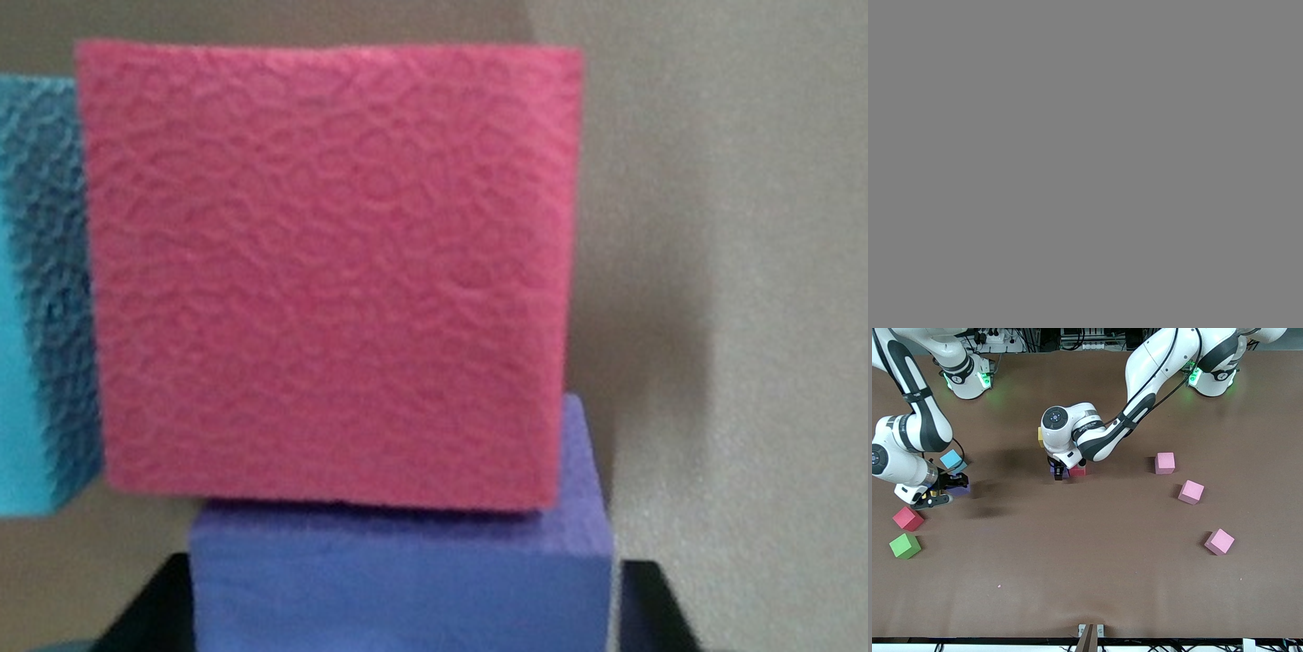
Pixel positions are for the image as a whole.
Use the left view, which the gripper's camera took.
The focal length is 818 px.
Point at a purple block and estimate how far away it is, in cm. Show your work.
Position in the image: (398, 633)
Edges: (196, 621), (611, 596)
Size in pixels = √((611 - 196)² + (621 - 596)²) = 416 px
Real size ≈ 6.0 cm
Depth = focal length · real size / size in pixels = 818 · 6.0 / 416 = 11.8 cm
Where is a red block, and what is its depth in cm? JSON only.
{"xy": [324, 276], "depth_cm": 9.9}
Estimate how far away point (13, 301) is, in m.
0.101
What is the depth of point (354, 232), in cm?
9.8
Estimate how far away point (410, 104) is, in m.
0.094
